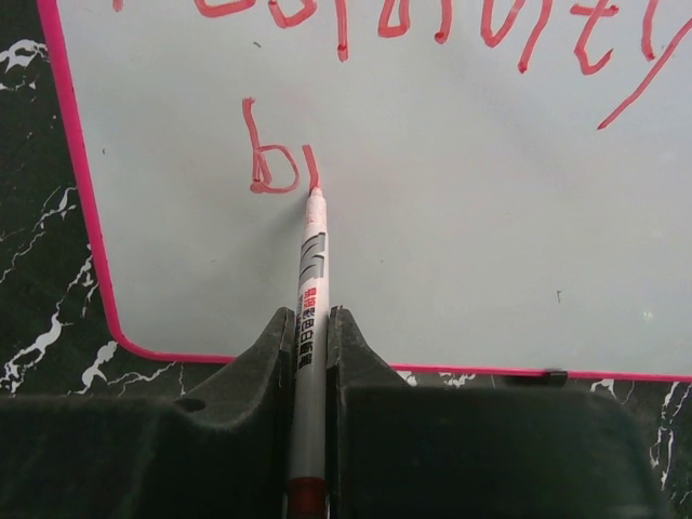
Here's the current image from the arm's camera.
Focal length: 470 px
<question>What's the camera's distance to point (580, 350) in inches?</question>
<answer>About 11.3 inches</answer>
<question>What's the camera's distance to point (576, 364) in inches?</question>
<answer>About 11.6 inches</answer>
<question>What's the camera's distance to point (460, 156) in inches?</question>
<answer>About 7.7 inches</answer>
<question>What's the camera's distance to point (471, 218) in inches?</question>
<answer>About 8.5 inches</answer>
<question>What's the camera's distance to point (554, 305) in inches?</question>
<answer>About 10.2 inches</answer>
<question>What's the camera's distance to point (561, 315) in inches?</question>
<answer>About 10.4 inches</answer>
